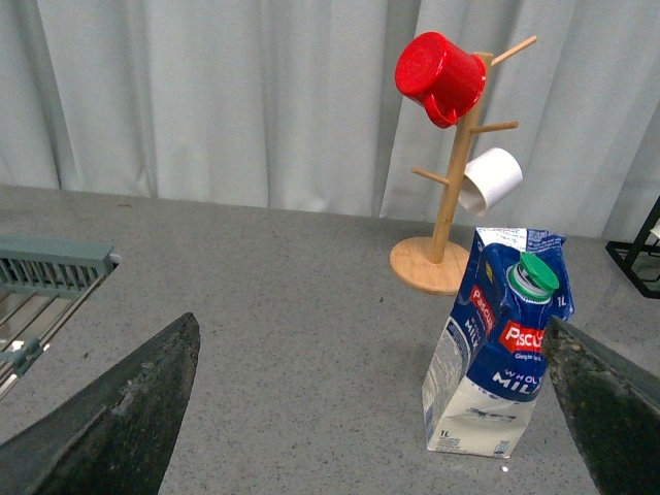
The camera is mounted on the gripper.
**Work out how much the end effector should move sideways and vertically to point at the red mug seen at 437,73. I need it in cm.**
The in-plane displacement between the gripper axis and the red mug seen at 437,73 amounts to 9.6 cm to the right and 1.9 cm up.

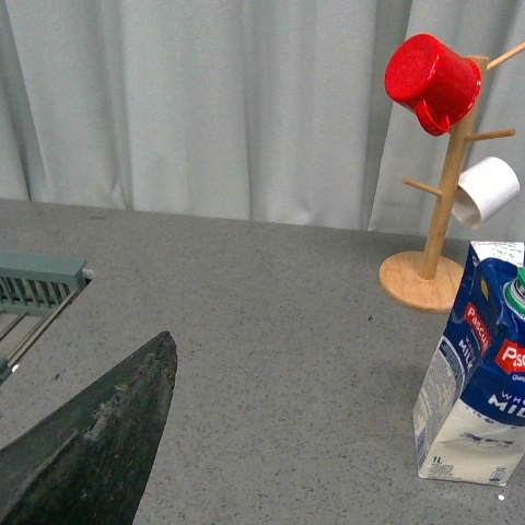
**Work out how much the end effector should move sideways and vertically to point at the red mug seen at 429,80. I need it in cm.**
The in-plane displacement between the gripper axis and the red mug seen at 429,80 amounts to 9.7 cm to the right and 1.7 cm up.

